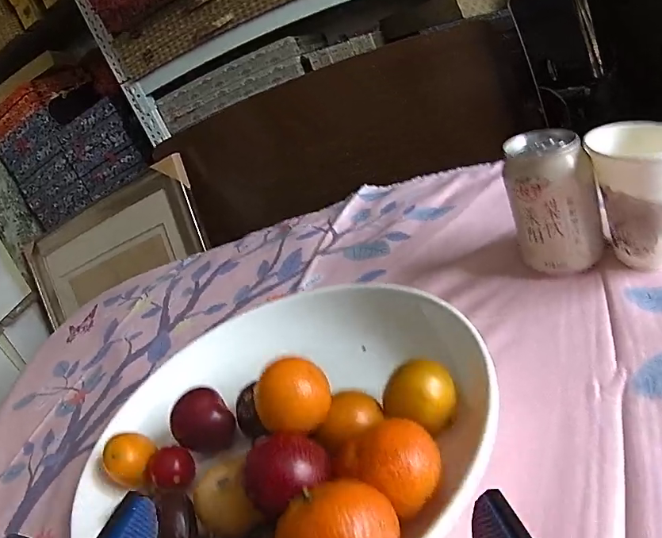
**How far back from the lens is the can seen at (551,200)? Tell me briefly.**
Measured from the camera, the can seen at (551,200) is 29.1 centimetres away.

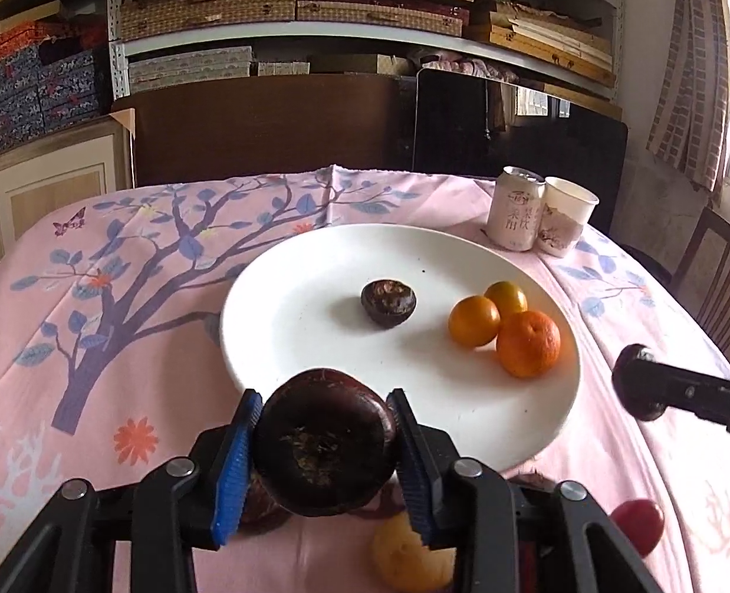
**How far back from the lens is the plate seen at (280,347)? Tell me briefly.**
Measured from the camera, the plate seen at (280,347) is 24.0 centimetres away.

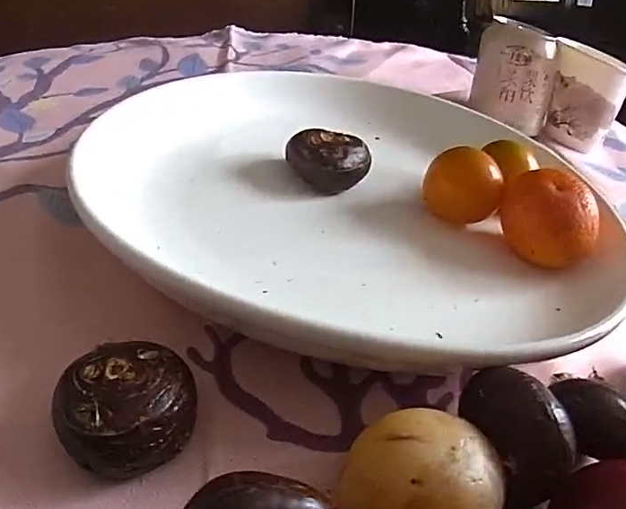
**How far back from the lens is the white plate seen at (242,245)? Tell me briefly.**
Measured from the camera, the white plate seen at (242,245) is 22.0 centimetres away.

